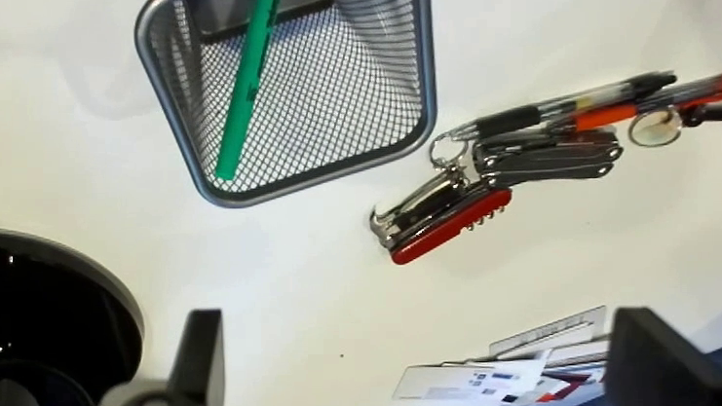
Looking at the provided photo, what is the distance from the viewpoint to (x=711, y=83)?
483mm

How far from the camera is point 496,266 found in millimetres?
557

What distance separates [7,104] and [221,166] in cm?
14.0

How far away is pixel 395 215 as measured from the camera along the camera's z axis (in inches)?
18.81

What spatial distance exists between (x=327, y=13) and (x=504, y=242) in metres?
0.252

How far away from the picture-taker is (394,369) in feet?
2.029

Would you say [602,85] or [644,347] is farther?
[602,85]

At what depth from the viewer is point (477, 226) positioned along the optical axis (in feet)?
1.700

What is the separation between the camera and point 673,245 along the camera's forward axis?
23.84 inches

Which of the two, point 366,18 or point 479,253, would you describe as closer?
point 366,18

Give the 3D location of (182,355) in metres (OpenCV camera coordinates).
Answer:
(-0.034, 0.029, 0.132)

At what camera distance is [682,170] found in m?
0.540

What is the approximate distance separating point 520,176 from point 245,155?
228mm

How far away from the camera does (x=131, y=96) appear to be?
36.5cm

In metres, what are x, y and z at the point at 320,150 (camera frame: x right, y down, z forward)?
(-0.018, -0.022, 0.302)

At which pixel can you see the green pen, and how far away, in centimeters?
[249, 75], 29.4 centimeters

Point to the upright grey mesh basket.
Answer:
(334, 89)

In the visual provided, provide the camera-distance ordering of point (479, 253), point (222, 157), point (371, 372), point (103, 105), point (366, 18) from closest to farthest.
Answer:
point (222, 157), point (366, 18), point (103, 105), point (479, 253), point (371, 372)

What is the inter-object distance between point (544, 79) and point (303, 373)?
0.983ft
